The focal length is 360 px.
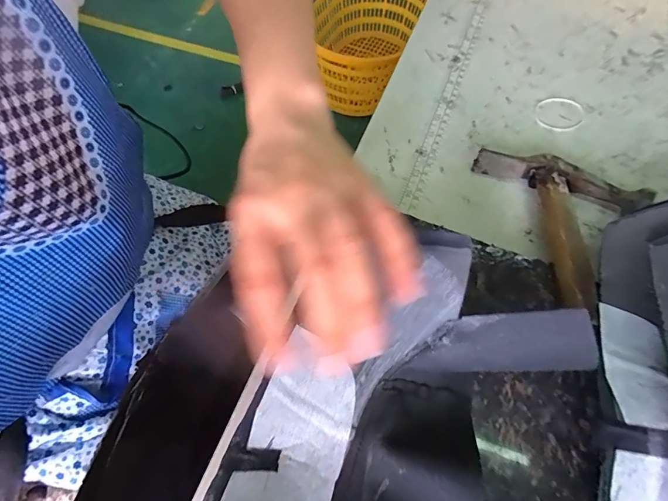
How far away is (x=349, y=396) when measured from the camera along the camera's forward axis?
0.22m

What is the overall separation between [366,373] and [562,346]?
4.28 inches

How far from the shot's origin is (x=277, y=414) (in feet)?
0.70

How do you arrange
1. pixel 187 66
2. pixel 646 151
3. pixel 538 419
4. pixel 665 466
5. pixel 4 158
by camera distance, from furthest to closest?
pixel 187 66 → pixel 646 151 → pixel 538 419 → pixel 665 466 → pixel 4 158

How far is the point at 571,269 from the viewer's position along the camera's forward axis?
0.882 feet

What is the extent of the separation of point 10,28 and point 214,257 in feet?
0.83

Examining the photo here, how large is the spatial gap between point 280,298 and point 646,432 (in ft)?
0.68

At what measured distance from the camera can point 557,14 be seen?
0.45 metres

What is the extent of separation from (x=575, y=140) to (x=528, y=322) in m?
0.27

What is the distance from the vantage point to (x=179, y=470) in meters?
0.32

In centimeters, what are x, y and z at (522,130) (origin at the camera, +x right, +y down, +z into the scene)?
(19.2, -12.2, 36.6)

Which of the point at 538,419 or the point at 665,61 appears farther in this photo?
the point at 665,61

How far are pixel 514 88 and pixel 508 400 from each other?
0.32 m

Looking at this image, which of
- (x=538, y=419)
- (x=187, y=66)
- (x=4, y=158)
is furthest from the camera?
(x=187, y=66)

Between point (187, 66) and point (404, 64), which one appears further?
point (187, 66)

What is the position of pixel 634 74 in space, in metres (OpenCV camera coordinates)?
(0.337, -0.198, 0.404)

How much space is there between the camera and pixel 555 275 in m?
0.27

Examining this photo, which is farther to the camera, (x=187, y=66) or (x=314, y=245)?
(x=187, y=66)

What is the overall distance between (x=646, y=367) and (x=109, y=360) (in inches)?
15.62

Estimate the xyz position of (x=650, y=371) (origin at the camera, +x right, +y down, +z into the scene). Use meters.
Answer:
(0.188, 0.072, 0.213)

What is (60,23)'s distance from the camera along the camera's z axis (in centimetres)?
17.6

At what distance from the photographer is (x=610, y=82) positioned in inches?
15.86

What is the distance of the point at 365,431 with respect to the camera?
21.8cm
